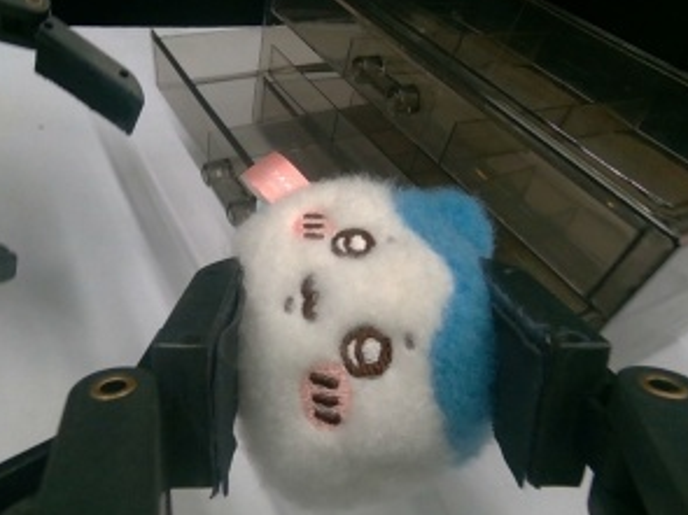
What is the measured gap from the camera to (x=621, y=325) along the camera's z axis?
158 millimetres

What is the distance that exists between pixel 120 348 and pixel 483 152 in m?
0.151

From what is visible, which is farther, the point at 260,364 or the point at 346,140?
the point at 346,140

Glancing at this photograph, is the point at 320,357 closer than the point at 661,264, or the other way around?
the point at 320,357

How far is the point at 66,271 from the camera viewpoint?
20.9 centimetres

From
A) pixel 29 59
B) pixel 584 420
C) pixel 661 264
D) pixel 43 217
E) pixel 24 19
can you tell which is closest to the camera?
pixel 584 420

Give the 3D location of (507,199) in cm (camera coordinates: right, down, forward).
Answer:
(5.4, -1.9, 17.1)

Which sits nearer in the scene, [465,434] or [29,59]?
[465,434]

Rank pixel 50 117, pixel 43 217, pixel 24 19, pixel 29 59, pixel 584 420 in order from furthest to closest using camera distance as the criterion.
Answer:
pixel 29 59 → pixel 50 117 → pixel 43 217 → pixel 24 19 → pixel 584 420

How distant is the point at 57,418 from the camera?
0.537 ft

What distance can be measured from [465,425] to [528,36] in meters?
0.273

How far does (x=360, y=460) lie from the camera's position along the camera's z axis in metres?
0.078

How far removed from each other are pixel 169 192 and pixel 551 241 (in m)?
0.187

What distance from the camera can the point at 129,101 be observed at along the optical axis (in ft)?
0.616

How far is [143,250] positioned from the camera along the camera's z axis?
8.91 inches

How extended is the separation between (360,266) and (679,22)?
165.3cm

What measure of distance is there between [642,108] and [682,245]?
0.152m

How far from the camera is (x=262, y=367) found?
81mm

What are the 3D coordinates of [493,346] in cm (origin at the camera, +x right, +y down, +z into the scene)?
(2.4, 1.4, 8.3)

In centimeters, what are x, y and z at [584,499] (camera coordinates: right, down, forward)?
(8.7, 8.8, 18.6)

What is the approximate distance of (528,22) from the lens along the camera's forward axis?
0.950ft

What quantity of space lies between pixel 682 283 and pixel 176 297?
183mm

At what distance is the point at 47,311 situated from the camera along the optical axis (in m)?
0.192
